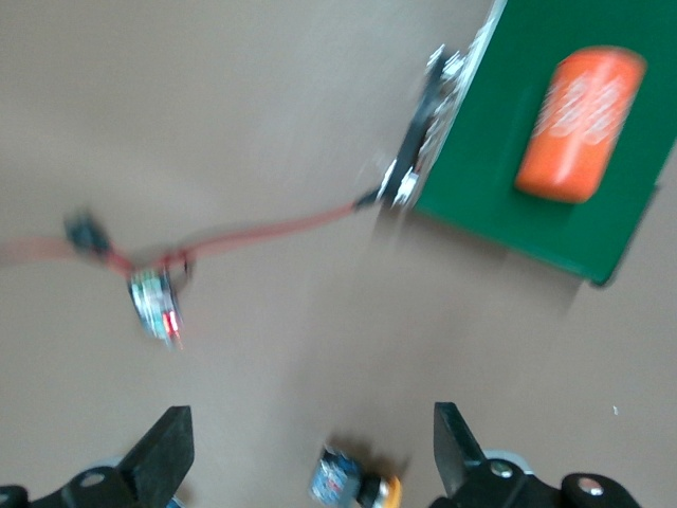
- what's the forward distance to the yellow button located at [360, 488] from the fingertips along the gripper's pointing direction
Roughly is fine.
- 19 cm
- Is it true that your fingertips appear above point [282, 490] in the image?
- yes
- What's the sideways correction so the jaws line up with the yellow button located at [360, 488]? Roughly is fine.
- 3 cm right
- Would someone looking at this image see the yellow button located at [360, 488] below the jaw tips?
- yes
